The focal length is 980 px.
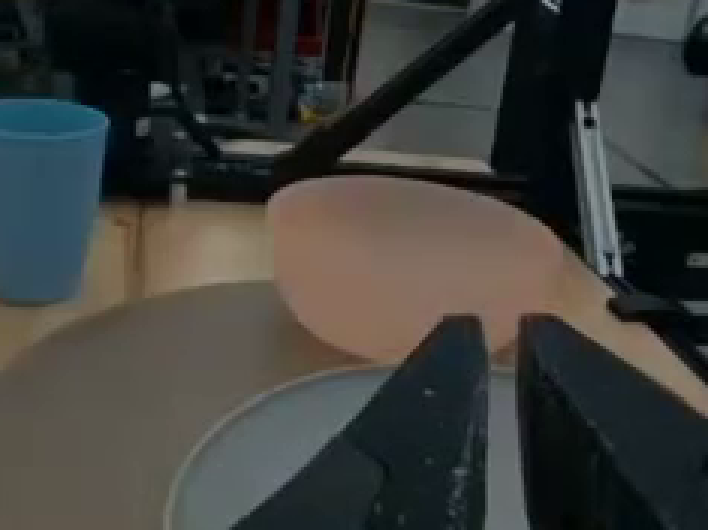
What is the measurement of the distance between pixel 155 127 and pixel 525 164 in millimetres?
314

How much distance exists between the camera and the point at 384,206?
25.16 inches

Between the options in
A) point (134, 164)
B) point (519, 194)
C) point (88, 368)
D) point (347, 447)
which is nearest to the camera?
point (347, 447)

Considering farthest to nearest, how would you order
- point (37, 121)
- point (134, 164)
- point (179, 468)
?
point (134, 164) > point (37, 121) > point (179, 468)

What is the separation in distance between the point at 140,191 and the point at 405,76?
219mm

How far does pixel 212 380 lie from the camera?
0.502m

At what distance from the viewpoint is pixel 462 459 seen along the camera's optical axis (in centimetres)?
7.2

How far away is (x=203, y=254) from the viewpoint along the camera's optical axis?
661mm

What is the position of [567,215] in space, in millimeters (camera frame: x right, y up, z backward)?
(176, 41, -791)

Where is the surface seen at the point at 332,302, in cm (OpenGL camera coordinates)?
(-1.0, -1.9, -51.9)

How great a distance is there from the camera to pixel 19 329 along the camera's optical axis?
53.2 centimetres

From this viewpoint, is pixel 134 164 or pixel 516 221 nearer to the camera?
pixel 516 221

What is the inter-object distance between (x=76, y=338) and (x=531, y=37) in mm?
455

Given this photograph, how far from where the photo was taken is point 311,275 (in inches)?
20.64

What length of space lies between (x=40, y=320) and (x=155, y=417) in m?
0.118

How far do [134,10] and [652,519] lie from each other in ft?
2.227

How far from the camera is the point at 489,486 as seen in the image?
43.8 centimetres

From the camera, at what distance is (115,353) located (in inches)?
20.36

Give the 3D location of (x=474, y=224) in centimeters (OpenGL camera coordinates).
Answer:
(7.9, 2.7, -63.5)

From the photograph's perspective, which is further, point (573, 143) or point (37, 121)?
point (573, 143)

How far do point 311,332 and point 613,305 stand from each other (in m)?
0.218

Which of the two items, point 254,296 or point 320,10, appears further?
point 320,10

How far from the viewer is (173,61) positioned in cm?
72.5
